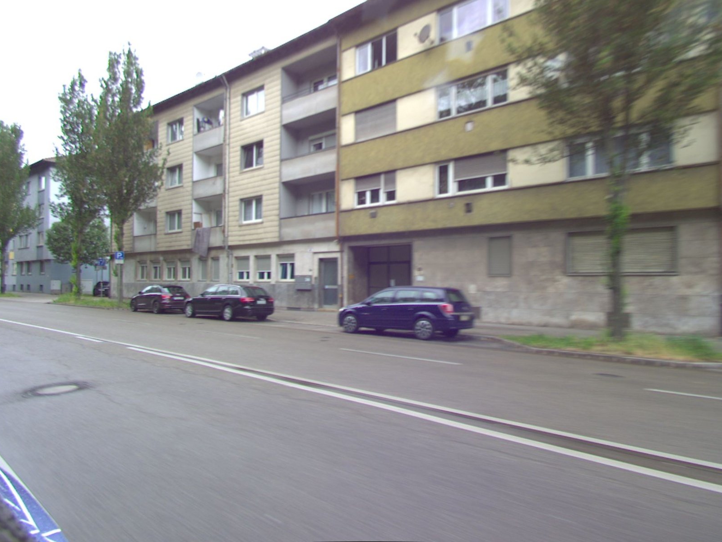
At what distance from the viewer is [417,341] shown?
12.5 metres

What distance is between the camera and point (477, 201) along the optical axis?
1609 cm

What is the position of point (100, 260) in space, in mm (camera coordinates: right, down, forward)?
(-24076, -954, 42227)

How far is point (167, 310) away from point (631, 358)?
19.5 meters

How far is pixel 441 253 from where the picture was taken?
17.4 meters

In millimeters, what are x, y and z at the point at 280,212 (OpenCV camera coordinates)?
(-4131, -2938, 23193)

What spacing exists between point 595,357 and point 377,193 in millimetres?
11620

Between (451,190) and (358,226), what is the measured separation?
463cm

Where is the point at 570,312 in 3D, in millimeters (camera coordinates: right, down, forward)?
(6709, 1300, 14260)

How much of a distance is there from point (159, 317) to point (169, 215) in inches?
413

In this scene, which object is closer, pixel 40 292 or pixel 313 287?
pixel 313 287

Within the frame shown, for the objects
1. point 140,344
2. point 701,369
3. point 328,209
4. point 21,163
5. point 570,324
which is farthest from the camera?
point 21,163

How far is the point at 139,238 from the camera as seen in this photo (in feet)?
110

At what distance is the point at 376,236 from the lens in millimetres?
19059

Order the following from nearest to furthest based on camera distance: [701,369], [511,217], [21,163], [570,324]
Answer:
1. [701,369]
2. [570,324]
3. [511,217]
4. [21,163]

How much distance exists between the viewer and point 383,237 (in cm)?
1883

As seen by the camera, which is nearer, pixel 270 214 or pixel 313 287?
pixel 313 287

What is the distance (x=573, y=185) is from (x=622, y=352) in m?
6.27

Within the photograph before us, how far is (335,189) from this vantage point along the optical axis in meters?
22.3

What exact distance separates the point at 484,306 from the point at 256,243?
13.2 meters

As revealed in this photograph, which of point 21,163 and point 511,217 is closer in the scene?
point 511,217

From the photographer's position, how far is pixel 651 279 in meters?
12.8

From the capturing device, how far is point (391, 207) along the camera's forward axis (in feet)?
61.7
